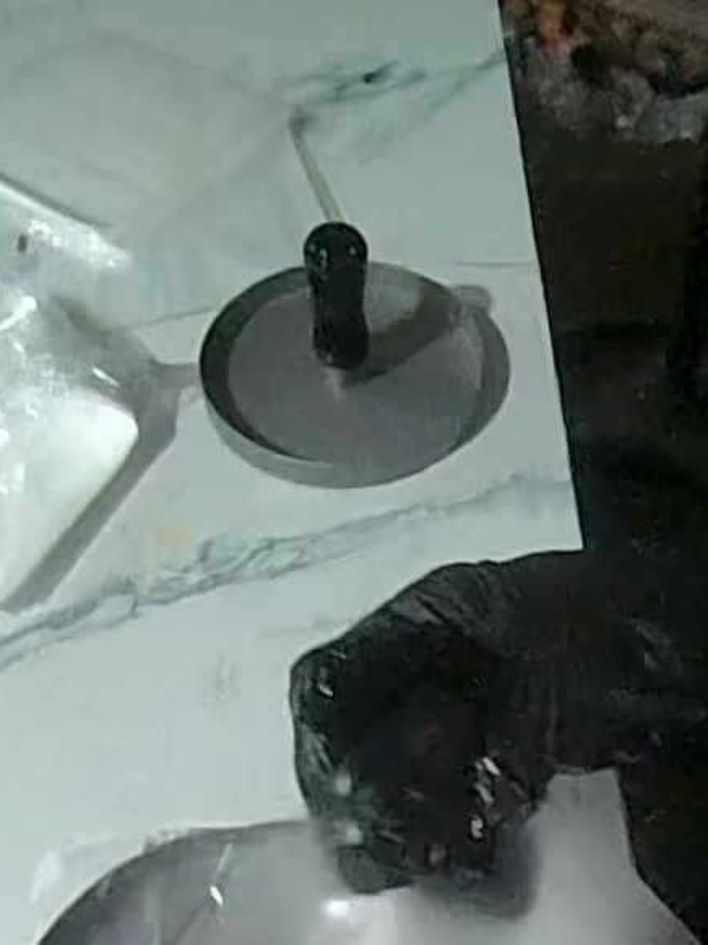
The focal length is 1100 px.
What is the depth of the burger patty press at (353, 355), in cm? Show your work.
Edges: (229, 300), (455, 451)
Actual size ~ 10.4 cm
Size in pixels = sqrt((455 - 229)**2 + (451 - 300)**2) = 272 px
Depth = focal length * actual size / size in pixels = 1100 * 10.4 / 272 = 42.1 cm
